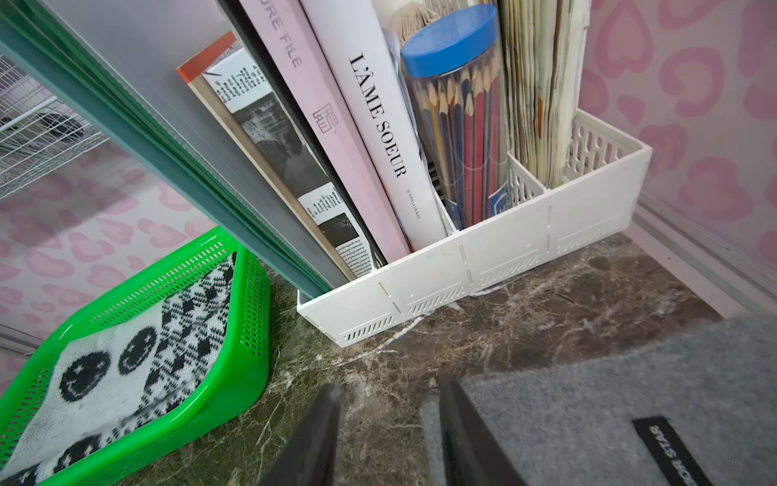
Looking down from my wrist, is the green basket at (235, 391) off to my left? (Y/N)
Y.

How far should I advance the hand so its fingertips are level with the green basket at (235, 391) (inches)? Number only.
4.8

